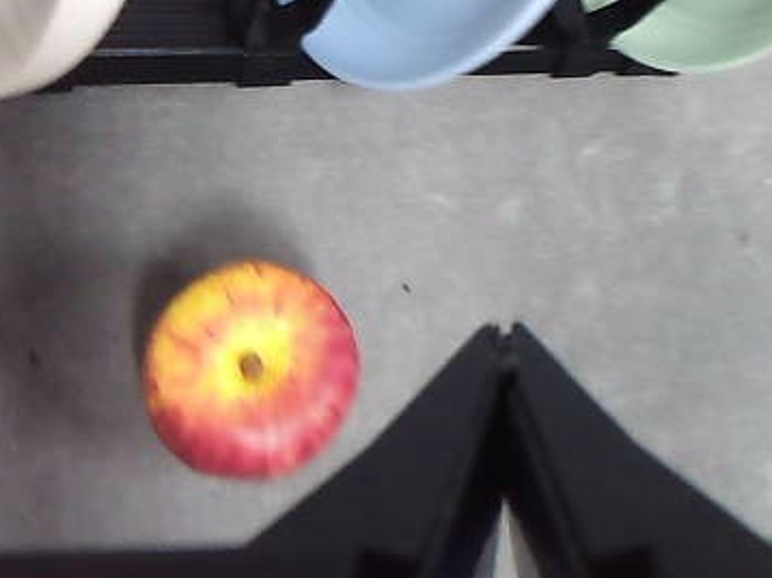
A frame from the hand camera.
<question>Can I get the width of the apple? Use a full sentence.</question>
<answer>In reality, the apple is 7.0 centimeters wide.</answer>
